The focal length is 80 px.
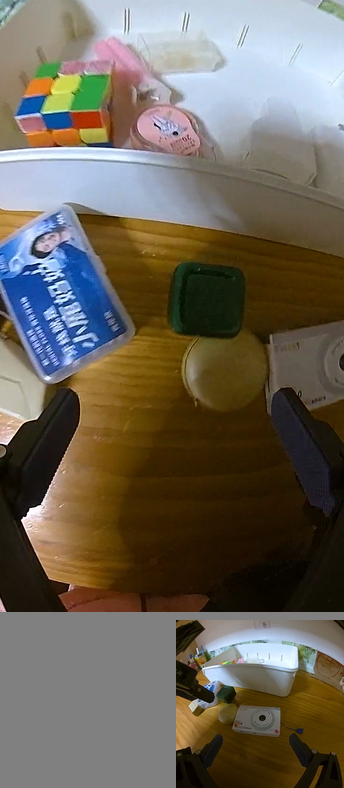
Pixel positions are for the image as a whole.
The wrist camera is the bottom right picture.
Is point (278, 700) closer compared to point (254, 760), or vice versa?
point (254, 760)

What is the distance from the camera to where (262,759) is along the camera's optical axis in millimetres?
119

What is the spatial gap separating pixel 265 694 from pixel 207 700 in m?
0.144

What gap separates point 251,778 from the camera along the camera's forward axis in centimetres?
9.6

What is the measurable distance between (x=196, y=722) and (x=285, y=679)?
259 mm

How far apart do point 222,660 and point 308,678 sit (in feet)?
1.190

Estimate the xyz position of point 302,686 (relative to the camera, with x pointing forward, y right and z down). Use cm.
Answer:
(21.9, 13.1, -5.6)

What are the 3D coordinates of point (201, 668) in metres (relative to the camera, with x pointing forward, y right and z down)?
(0.444, -0.444, -0.288)

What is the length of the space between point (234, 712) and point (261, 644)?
0.325 metres

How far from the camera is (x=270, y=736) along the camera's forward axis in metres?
0.139

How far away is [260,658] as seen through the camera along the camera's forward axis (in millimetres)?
350

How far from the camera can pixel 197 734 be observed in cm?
15.4

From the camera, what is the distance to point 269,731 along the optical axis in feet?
0.431

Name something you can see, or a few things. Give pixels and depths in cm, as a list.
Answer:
- blue tag (299,730): 14.1 cm

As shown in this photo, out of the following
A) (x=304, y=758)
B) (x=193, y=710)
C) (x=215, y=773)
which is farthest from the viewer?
(x=193, y=710)

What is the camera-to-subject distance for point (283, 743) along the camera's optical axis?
0.134 meters

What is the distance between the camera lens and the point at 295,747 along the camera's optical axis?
82 mm

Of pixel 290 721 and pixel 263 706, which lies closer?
pixel 290 721
